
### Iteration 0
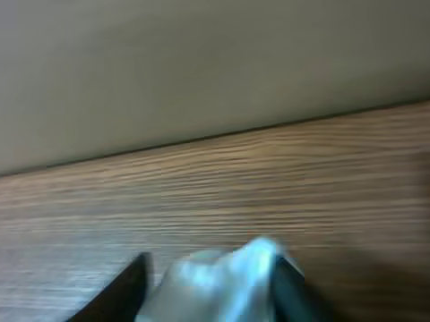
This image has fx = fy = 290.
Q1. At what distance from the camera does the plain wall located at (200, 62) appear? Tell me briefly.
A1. Approximately 4.4 inches.

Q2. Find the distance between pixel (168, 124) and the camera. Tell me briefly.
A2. Its depth is about 6.0 inches.


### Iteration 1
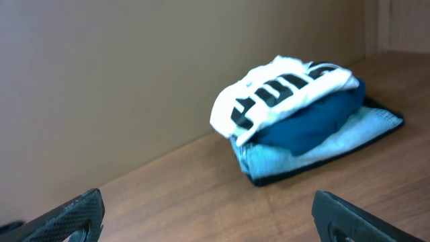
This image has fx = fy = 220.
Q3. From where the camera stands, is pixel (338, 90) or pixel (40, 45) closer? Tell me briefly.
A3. Pixel (338, 90) is the nearer one.

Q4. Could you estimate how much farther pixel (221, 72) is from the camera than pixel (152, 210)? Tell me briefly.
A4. I'd say 4.5 inches.

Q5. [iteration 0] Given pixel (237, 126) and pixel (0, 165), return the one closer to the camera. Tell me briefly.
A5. pixel (237, 126)

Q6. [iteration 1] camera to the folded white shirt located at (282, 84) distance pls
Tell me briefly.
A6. About 14.4 inches from the camera.

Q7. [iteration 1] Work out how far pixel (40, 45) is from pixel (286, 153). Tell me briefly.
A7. They're about 21.8 inches apart.

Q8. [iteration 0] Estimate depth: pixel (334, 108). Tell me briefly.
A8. About 5.6 inches.

